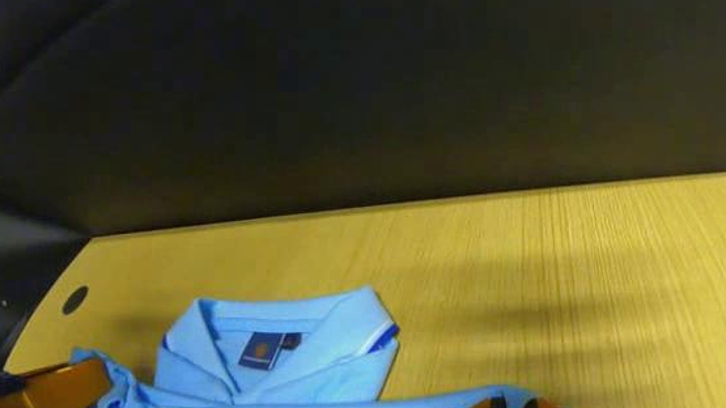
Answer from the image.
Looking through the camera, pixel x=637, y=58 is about eighteen centimetres away.
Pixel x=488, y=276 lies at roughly twenty-four centimetres from the camera.
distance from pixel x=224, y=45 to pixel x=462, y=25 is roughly fifteen centimetres
